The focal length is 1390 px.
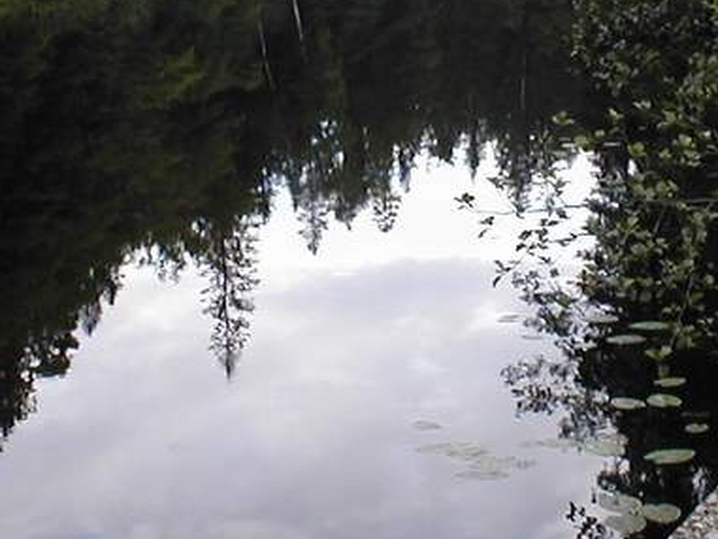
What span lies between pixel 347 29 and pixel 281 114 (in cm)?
1856

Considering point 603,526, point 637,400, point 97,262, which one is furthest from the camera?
point 97,262

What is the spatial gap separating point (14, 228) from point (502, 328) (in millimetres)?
5396

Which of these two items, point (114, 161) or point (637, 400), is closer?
point (637, 400)

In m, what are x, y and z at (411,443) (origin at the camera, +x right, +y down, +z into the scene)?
(0.31, 1.00, 8.06)

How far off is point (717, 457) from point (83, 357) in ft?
15.7

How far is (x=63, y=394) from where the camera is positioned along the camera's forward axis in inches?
362

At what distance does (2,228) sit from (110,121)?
23.5 ft

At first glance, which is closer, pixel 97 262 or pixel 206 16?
pixel 97 262

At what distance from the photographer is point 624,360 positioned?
8.79m

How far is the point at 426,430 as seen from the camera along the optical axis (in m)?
8.24

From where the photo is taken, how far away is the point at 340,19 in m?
44.7

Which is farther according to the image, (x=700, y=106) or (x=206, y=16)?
(x=206, y=16)

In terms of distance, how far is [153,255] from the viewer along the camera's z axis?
12.8 metres

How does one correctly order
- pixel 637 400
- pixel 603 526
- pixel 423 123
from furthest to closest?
pixel 423 123 → pixel 637 400 → pixel 603 526

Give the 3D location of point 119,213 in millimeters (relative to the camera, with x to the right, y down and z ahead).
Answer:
(-2455, -580, 14384)

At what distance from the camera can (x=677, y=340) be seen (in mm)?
8235

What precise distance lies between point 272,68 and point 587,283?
21354 millimetres

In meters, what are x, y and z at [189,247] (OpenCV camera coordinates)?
(-1.57, -0.21, 13.02)

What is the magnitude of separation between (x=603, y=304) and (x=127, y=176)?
801 cm

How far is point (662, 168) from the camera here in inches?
452

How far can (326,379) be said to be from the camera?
9423 mm

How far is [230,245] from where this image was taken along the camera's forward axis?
43.6 ft
